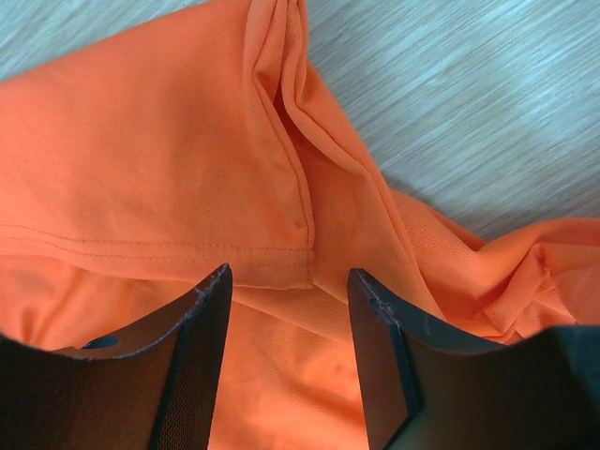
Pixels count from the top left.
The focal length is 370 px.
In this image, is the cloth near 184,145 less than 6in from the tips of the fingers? Yes
